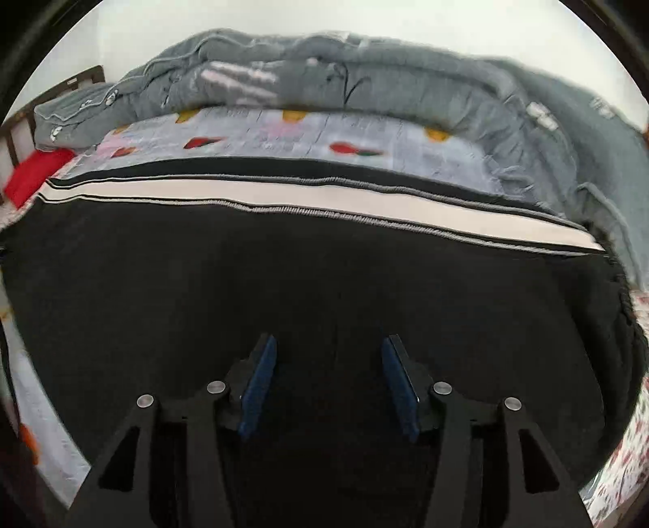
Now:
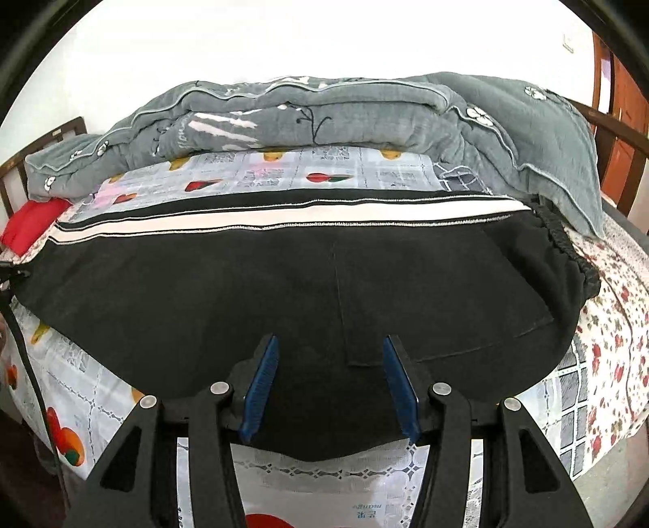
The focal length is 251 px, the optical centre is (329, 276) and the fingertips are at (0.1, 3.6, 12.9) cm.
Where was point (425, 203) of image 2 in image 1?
[480, 209]
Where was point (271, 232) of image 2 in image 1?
[264, 215]
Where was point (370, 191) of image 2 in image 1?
[408, 177]
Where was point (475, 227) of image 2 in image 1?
[537, 259]
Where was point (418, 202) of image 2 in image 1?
[472, 207]
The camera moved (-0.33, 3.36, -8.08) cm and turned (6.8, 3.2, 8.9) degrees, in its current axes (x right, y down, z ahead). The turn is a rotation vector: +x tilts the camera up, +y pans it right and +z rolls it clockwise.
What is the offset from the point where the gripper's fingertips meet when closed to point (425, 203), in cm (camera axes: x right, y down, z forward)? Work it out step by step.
In image 1: (480, 209)
Lens distortion: too large to triangulate
Estimated depth ≈ 27.5 cm
Right of the camera ≈ 11.5 cm
Down from the camera ≈ -8.7 cm
Offset = (right, down, depth) - fingertips = (11.5, -8.7, 27.5) - (0.1, 3.6, 12.9) = (11.4, -12.3, 14.6) cm
Would closing now pinch that exact spot? no
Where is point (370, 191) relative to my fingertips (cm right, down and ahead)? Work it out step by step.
In image 1: (408, 177)
Lens distortion: too large to triangulate
Estimated depth ≈ 29.7 cm
Right of the camera ≈ 5.2 cm
Down from the camera ≈ -10.6 cm
Offset = (right, down, depth) - fingertips = (5.2, -10.6, 29.7) - (0.1, 3.6, 12.9) = (5.1, -14.2, 16.8) cm
Would closing now pinch that exact spot? no
